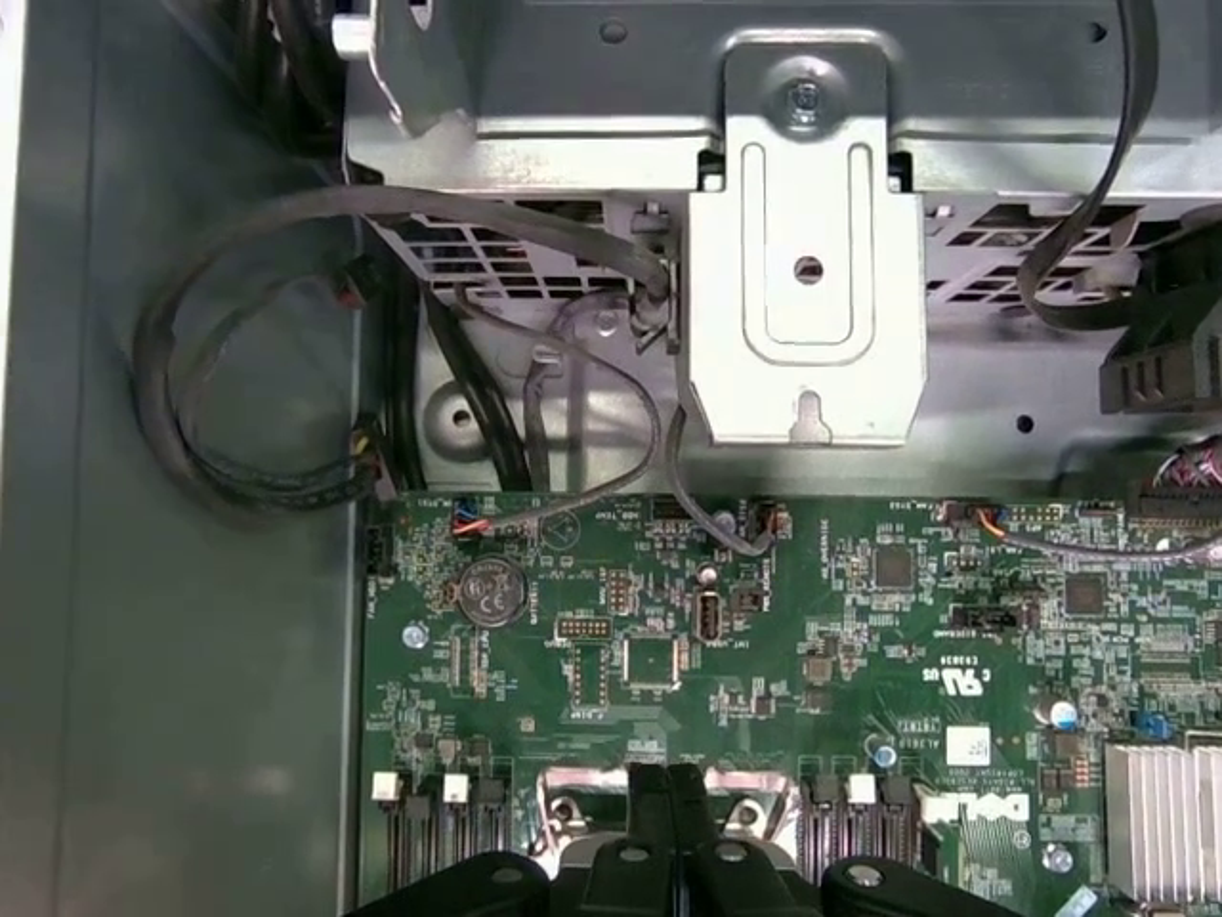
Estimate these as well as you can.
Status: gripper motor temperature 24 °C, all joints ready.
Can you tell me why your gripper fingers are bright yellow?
They're black, not yellow.
Who's closer to the camera, the object seen at x=802, y=251 or the green circuit board seen at x=802, y=652?
From the camera's viewpoint, the closer of the object seen at x=802, y=251 and the green circuit board seen at x=802, y=652 is the object seen at x=802, y=251.
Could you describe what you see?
My black gripper is over the inside of an open computer chassis, with a green motherboard, loose cables and silver metal panels.
From end to end, how long is the object seen at x=802, y=251? Round it.
Physically, the object seen at x=802, y=251 is about 3 inches in length.
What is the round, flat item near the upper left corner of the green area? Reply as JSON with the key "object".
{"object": "coin cell battery"}
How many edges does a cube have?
Twelve edges.
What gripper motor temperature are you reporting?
My gripper motor is at 24 °C.
How wide is the object seen at x=802, y=251 where the fingers would close on it? Round it.
Edge to edge, the object seen at x=802, y=251 spans 2 inches.
